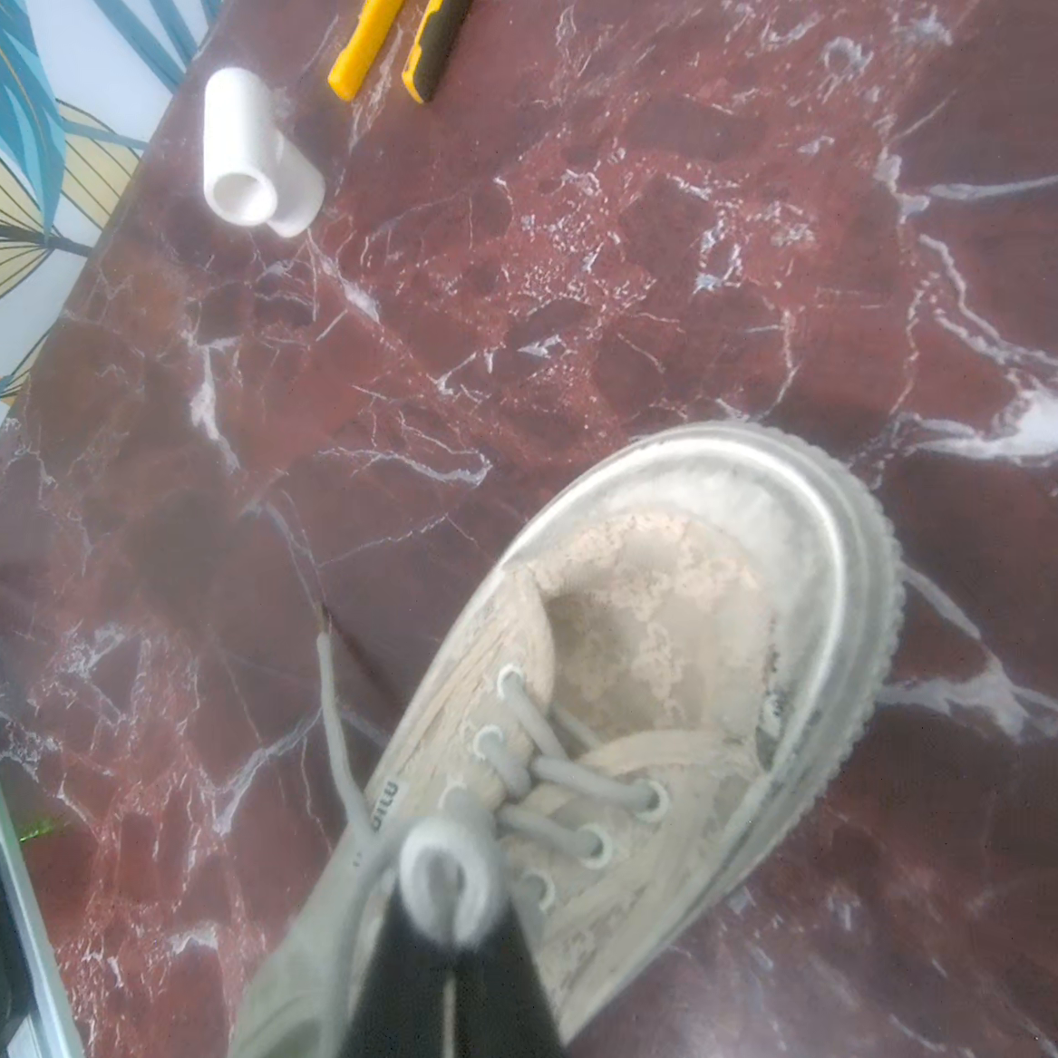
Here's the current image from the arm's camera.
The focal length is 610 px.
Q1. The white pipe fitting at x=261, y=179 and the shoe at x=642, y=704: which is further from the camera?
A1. The white pipe fitting, I'd say.

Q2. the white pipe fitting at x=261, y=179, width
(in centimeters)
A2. Close to 4.7 cm.

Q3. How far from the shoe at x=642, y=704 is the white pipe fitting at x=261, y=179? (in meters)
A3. That's roughly 0.274 m.

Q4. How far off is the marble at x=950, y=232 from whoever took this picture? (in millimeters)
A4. The marble at x=950, y=232 sits about 173 mm away.

